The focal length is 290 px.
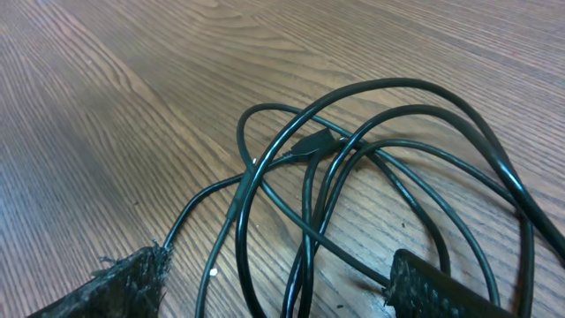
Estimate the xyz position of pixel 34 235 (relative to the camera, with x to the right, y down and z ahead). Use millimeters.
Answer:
(-167, 53, 193)

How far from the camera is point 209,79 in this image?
25.4 centimetres

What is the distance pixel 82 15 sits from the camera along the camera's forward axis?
1.117ft

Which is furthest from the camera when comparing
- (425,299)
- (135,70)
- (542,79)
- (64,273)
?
(135,70)

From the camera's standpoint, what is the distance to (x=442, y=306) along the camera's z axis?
0.07 meters

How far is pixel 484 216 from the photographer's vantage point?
16.5 centimetres

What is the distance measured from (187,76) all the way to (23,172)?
15.0cm

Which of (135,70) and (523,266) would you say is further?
(135,70)

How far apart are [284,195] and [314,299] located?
0.06 m

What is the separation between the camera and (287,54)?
259mm

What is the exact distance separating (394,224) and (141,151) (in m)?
0.19

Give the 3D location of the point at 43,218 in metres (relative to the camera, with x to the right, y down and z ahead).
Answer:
(-0.166, 0.043, 0.199)

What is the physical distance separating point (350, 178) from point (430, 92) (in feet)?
0.32

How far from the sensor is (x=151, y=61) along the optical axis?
27.8cm

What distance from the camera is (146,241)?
0.594 ft

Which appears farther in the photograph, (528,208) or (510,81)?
(510,81)

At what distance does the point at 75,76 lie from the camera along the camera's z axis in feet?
0.92
